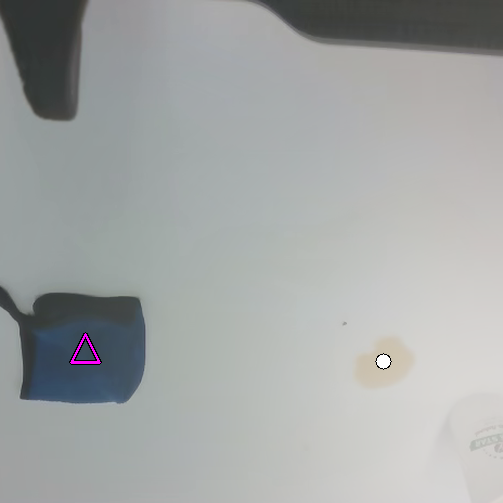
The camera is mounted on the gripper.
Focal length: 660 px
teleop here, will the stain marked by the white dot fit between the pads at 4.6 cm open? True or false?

False.

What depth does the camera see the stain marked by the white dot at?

About 62.3 cm.

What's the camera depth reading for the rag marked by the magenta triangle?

About 60.8 cm.

